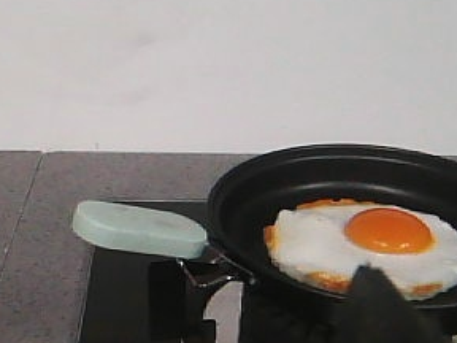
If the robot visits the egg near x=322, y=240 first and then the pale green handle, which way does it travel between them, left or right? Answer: left
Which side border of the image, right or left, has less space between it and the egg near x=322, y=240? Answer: right
